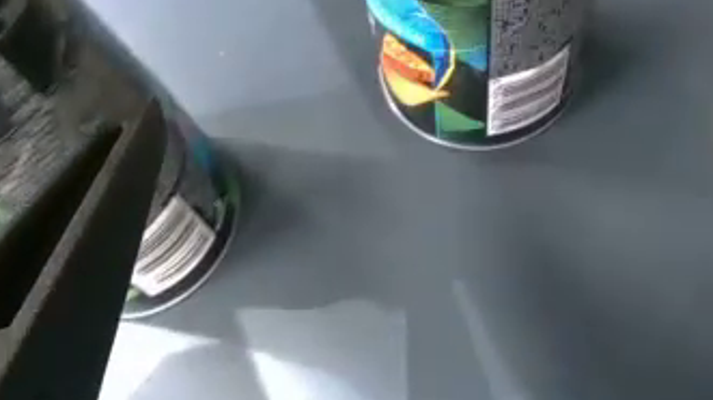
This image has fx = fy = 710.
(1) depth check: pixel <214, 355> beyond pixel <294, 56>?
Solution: No
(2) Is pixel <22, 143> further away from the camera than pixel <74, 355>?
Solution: Yes
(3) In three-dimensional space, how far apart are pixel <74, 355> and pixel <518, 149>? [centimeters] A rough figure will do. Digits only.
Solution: 17
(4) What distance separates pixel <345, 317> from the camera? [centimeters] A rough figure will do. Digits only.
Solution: 23
